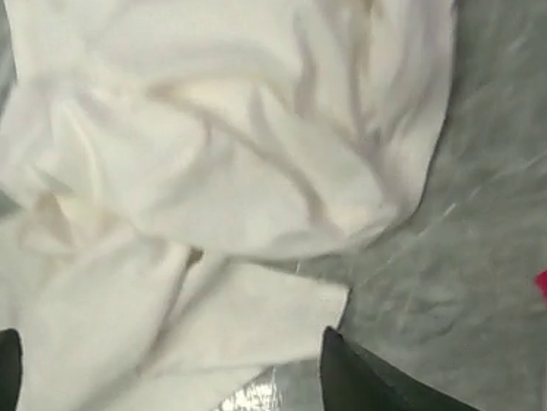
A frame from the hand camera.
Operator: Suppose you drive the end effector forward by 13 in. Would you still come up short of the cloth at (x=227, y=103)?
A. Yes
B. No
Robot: B.
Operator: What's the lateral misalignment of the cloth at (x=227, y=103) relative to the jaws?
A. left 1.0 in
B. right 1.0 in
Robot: B.
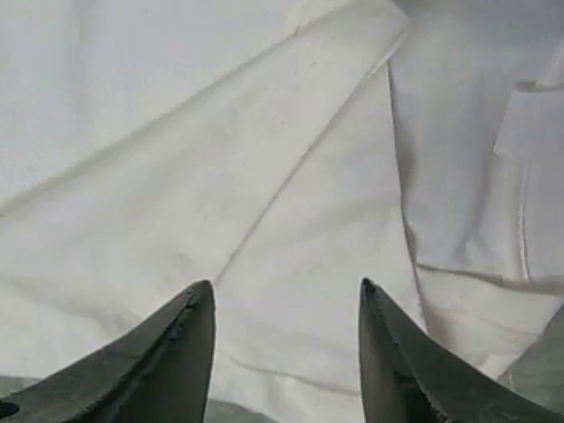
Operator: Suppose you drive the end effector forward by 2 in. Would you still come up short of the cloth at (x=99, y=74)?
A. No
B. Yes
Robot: B.
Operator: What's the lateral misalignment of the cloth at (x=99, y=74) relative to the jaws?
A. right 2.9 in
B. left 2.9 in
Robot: B.
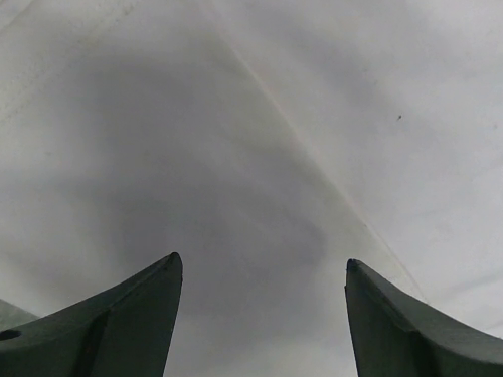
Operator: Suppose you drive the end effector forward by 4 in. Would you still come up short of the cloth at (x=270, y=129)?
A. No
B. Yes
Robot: A.
